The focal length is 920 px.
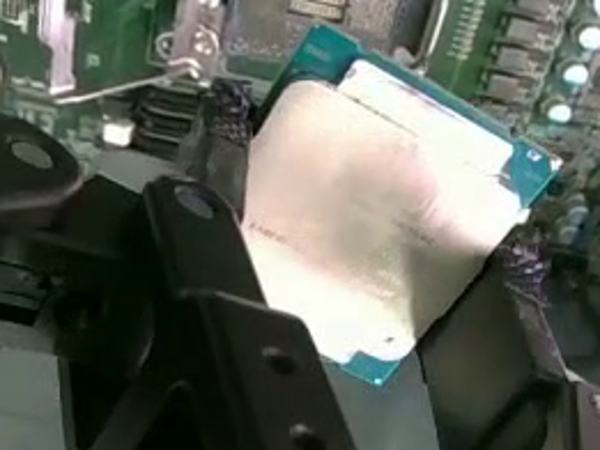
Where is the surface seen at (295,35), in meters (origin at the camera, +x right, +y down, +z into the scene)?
(-0.002, -0.064, 0.316)

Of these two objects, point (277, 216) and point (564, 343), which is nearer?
point (277, 216)

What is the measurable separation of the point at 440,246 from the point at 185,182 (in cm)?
4.8

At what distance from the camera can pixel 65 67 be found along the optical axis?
0.271m

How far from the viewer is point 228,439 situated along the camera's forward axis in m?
0.076

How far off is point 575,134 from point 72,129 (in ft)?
0.606

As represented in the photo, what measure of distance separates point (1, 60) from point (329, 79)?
21.8 centimetres

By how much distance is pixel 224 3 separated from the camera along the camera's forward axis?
311 millimetres

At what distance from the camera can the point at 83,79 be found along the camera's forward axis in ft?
1.074

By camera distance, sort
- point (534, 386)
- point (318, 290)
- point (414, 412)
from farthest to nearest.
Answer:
1. point (414, 412)
2. point (318, 290)
3. point (534, 386)

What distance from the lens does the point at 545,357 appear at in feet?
0.427

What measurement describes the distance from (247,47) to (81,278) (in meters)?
0.224

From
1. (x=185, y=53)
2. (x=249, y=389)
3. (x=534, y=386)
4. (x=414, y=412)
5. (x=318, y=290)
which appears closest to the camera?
(x=249, y=389)

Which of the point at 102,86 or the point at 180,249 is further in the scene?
the point at 102,86

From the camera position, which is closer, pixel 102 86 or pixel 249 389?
pixel 249 389

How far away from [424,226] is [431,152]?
13 mm

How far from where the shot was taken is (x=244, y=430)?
2.96 inches

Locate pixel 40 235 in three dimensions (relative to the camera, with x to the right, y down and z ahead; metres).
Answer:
(-0.028, 0.001, 0.100)

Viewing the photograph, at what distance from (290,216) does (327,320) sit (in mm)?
21

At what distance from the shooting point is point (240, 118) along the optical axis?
0.140m

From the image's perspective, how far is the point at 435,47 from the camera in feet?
1.048

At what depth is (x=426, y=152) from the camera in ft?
0.453

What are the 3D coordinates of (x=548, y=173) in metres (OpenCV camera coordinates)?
(0.039, -0.008, 0.145)
